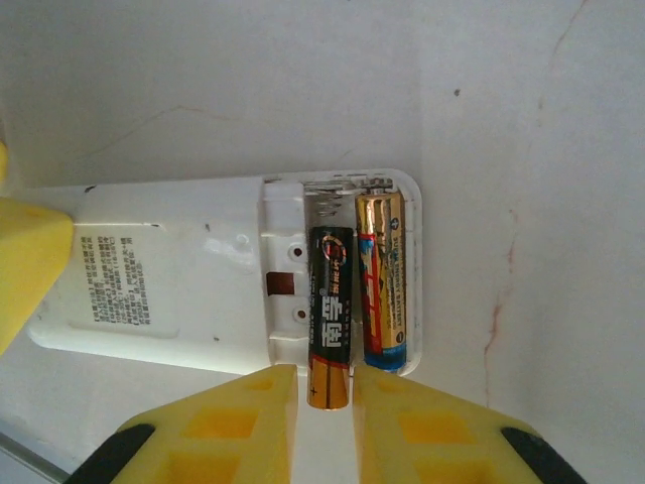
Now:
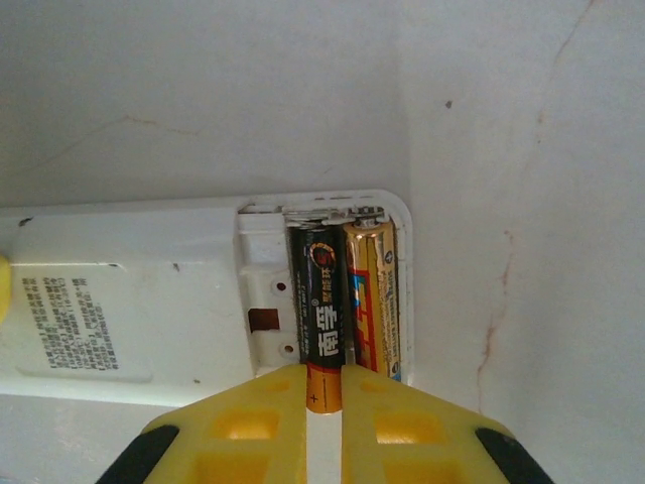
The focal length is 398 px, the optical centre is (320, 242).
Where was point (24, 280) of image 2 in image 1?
[82, 239]
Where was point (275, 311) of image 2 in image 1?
[291, 275]
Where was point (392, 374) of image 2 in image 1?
[396, 343]
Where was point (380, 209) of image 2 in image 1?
[389, 180]
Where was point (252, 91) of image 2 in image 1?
[285, 82]
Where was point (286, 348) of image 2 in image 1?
[299, 313]
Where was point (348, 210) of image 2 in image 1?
[360, 181]
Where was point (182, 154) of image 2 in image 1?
[223, 138]
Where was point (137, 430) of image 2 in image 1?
[161, 398]
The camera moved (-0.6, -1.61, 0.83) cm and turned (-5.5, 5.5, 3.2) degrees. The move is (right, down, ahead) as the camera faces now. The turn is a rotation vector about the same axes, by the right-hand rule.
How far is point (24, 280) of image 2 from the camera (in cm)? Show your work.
In image 1: (82, 239)
Lens distortion: small
Corrected for the turn = (82, 239) rotated by (5.5, -5.5, -3.2) degrees = (25, 215)
Disparity in y = 215 - 280 = -65 px
Pixels from centre = 215 - 242 = -27 px
Depth = (focal length * move down - pixels from centre * move ahead) / disparity = (398 * (-1.61) - (-27) * 0.83) / (-65) = (-640.78 - (-22.41)) / (-65) = -618.37 / (-65) = 9.5 cm
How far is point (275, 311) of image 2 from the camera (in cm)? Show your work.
In image 1: (291, 275)
Lens distortion: small
Corrected for the turn = (291, 275) rotated by (5.5, -5.5, -3.2) degrees = (253, 240)
Disparity in y = 240 - 311 = -71 px
Pixels from centre = 240 - 242 = -2 px
Depth = (focal length * move down - pixels from centre * move ahead) / disparity = (398 * (-1.61) - (-2) * 0.83) / (-71) = (-640.78 - (-1.66)) / (-71) = -639.12 / (-71) = 9.0 cm
